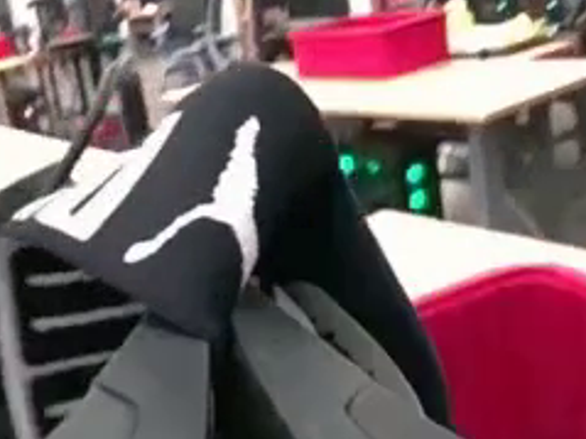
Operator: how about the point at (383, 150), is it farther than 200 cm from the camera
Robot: yes
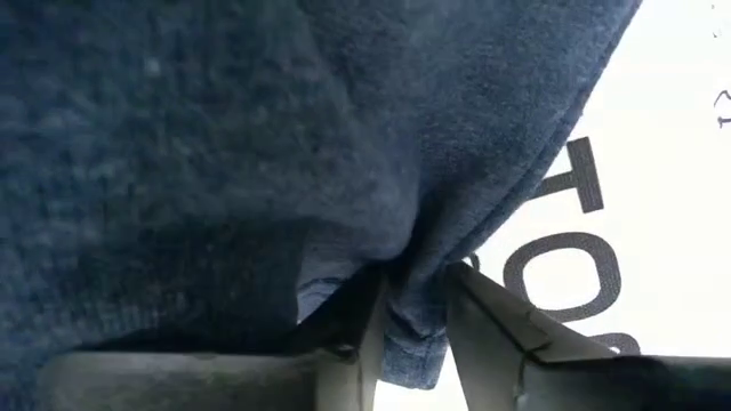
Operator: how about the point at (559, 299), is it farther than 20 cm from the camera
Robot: no
